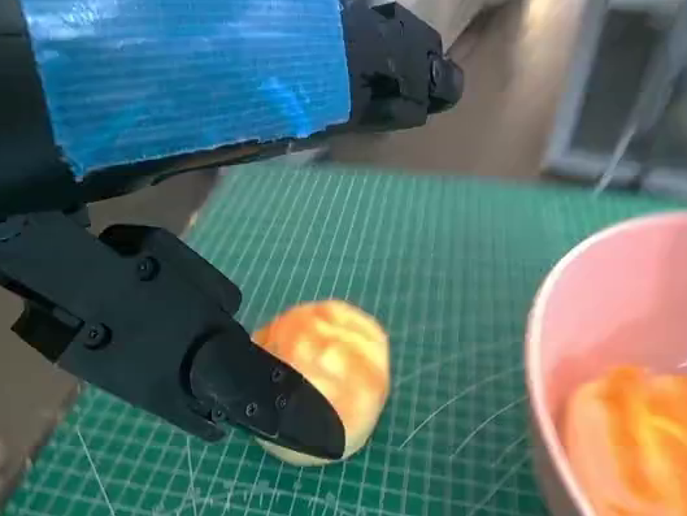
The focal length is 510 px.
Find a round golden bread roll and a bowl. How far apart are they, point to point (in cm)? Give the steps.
Round golden bread roll: pixel (331, 341), depth ≈ 22.5 cm
Bowl: pixel (662, 291), depth ≈ 23.5 cm
Difference in the image plane ≈ 15.5 cm
Depth difference = 23.5 − 22.5 = 1.0 cm
Total distance = √(difference in the image plane² + depth difference²) = √(15.5² + 1.0²) = 15.5 cm
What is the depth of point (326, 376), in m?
0.214
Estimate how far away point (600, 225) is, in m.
0.372
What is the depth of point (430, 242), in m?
0.361
